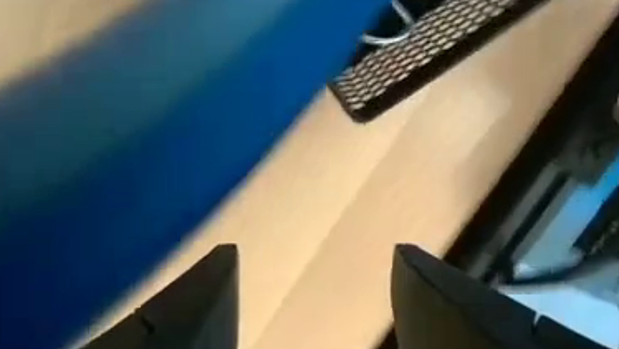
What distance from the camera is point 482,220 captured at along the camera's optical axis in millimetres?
197

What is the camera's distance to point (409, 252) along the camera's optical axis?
10.2 centimetres

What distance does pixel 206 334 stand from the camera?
0.075 metres

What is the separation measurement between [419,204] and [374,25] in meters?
0.064

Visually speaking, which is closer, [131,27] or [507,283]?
[131,27]

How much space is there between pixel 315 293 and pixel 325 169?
0.045 meters

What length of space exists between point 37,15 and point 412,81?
0.104 metres

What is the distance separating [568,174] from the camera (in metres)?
0.186

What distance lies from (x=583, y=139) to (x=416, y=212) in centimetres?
5.8

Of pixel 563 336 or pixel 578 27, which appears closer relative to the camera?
pixel 563 336

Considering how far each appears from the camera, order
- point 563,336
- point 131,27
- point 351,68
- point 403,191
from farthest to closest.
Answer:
point 403,191 > point 351,68 > point 131,27 > point 563,336

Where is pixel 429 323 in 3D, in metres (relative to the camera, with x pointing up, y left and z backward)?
(-0.024, -0.019, -0.088)

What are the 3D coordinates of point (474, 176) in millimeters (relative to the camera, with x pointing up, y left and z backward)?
(-1, -56, -191)

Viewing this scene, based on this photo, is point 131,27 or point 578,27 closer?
point 131,27

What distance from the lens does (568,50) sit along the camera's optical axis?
0.187m

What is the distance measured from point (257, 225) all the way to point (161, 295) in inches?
3.44

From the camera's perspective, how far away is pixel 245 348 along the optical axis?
0.588 ft

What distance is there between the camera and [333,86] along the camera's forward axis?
6.16 inches

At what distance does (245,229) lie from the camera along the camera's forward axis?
16.3 cm

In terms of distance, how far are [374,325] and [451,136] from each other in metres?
0.072

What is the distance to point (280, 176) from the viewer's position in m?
0.162

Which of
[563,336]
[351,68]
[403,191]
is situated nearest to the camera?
[563,336]

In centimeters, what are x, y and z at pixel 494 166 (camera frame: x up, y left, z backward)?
(0.3, -6.3, -19.3)
